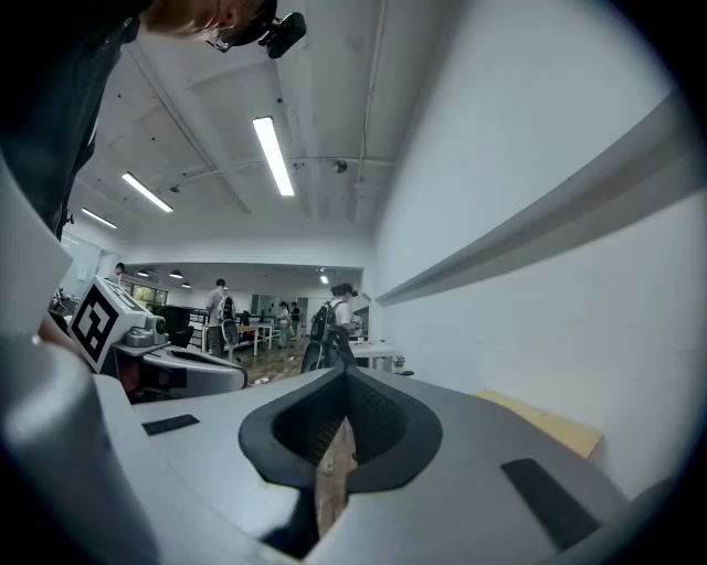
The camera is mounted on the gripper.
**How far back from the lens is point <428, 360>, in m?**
1.33

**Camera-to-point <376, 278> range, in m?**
2.98

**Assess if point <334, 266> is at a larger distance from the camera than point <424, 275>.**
Yep.

